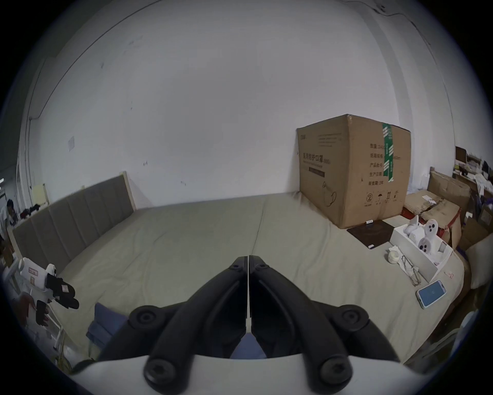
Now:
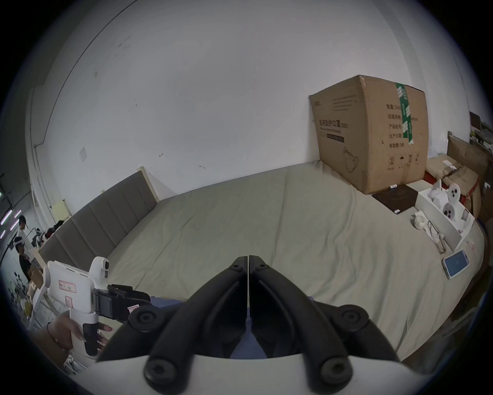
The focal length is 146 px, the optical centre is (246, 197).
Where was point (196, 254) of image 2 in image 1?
[165, 270]
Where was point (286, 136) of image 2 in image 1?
[270, 165]
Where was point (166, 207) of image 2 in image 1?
[141, 217]
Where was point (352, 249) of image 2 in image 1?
[322, 280]
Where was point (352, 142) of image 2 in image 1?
[332, 177]
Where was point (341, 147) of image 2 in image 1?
[321, 182]
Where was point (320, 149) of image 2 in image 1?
[301, 181]
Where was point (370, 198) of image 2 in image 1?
[345, 232]
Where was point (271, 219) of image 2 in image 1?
[244, 245]
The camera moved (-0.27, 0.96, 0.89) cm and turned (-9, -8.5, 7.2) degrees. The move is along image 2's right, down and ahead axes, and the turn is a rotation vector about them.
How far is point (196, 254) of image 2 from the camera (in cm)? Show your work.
Same point in image 1: (165, 270)
Lens distortion: too large to triangulate
Depth by eye ≈ 49.3 cm
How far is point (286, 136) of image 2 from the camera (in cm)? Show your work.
Same point in image 1: (270, 165)
Lens distortion: too large to triangulate
Depth by eye ≈ 98.9 cm
